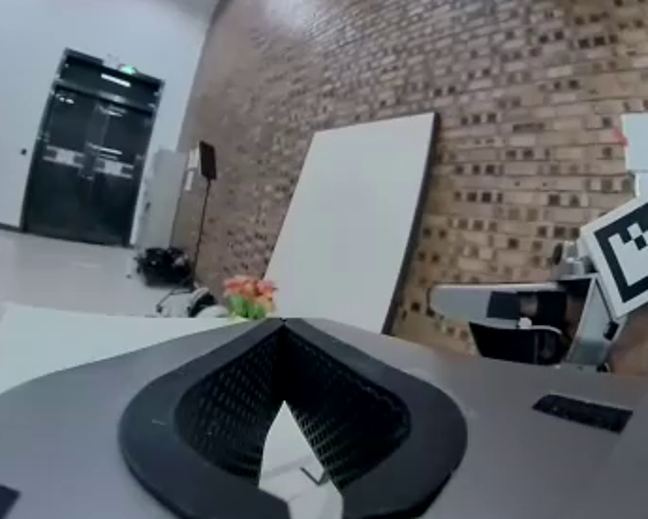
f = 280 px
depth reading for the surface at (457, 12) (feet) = 3.8
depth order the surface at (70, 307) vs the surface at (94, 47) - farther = surface at (94, 47)
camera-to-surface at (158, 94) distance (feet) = 13.6
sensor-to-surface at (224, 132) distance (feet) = 10.1
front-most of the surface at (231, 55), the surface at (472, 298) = surface at (472, 298)
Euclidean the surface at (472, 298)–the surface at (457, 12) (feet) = 5.8
